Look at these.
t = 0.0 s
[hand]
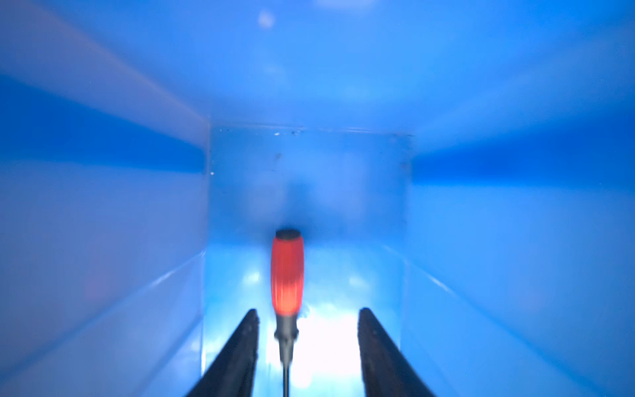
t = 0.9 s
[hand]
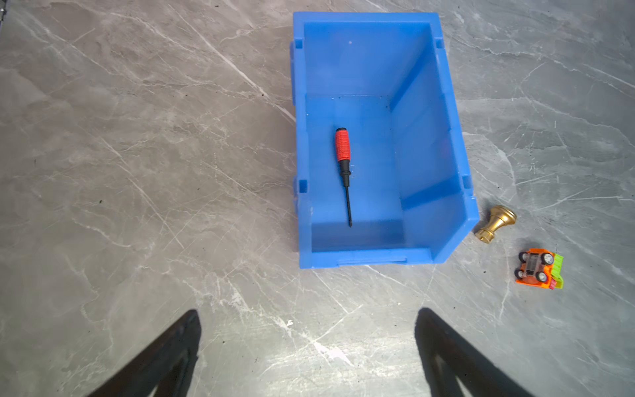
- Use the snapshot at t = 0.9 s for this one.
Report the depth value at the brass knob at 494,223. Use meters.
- I'd estimate 0.291 m.
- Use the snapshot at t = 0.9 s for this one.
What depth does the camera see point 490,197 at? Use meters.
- Maybe 0.316 m.
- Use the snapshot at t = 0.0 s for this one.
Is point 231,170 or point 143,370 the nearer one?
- I'd say point 143,370.
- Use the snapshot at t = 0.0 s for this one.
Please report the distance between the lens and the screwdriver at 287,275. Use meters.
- About 0.122 m.
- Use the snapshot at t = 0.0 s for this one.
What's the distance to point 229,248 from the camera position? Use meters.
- I'd say 0.140 m.
